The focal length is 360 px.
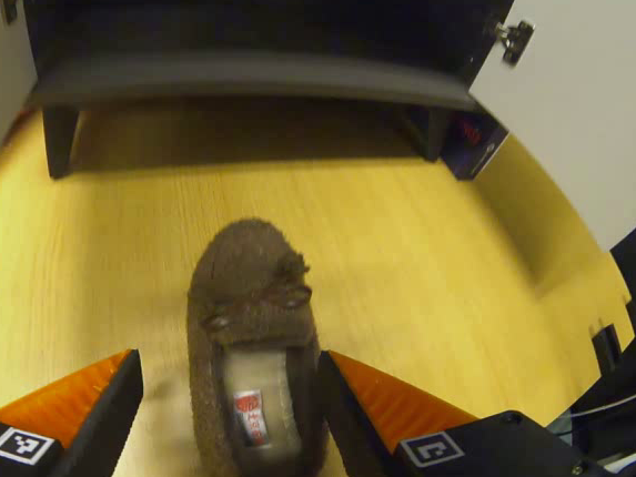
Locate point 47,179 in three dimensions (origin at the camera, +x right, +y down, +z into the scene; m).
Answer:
(-0.260, -0.063, 0.267)

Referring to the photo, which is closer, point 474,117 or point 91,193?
point 91,193

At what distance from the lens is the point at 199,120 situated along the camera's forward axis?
1.227ft

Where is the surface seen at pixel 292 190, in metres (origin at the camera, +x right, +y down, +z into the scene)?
(-0.025, -0.054, 0.351)

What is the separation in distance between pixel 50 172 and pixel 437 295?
397 millimetres

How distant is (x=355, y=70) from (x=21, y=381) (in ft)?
1.34

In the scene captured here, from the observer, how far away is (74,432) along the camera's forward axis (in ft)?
0.24

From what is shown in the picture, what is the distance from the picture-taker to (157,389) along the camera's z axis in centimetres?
20.7

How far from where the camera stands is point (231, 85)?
23.6 centimetres

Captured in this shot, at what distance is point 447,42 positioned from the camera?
0.35 metres

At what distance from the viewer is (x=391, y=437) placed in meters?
0.09

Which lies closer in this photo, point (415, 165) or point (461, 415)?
point (461, 415)

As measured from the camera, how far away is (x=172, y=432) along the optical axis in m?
0.19

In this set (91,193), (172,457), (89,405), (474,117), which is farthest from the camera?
(474,117)

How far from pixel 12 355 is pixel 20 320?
1.33 inches

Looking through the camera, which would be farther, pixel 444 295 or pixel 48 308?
pixel 444 295

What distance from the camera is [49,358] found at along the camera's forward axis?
0.19 m

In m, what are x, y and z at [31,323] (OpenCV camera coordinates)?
(-0.208, 0.080, 0.195)

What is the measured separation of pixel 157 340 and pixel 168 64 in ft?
0.79

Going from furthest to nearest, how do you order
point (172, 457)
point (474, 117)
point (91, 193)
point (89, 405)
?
point (474, 117) > point (91, 193) > point (172, 457) > point (89, 405)

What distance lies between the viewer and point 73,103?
0.20 metres

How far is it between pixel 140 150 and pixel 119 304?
0.19 m

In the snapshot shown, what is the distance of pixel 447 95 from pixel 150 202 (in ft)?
1.05
